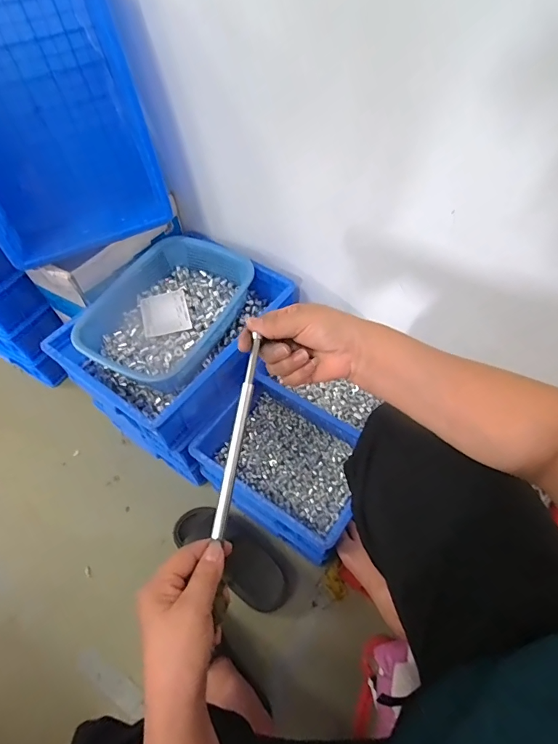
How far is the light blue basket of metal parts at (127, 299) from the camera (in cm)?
83.1
